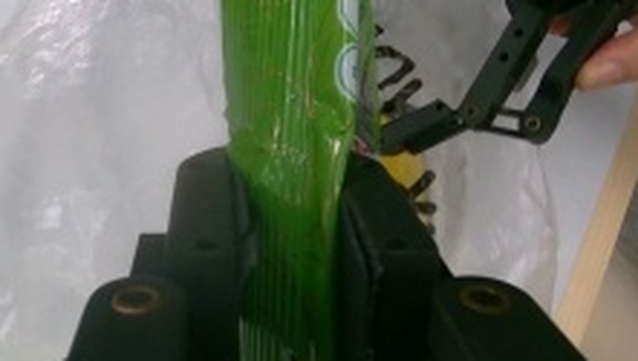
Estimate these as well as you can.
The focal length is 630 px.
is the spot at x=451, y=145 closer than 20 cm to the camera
No
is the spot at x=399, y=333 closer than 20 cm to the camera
Yes
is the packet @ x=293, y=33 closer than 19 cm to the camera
Yes
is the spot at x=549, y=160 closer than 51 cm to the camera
Yes
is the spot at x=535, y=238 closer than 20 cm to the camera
No
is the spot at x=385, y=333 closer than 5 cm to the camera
No
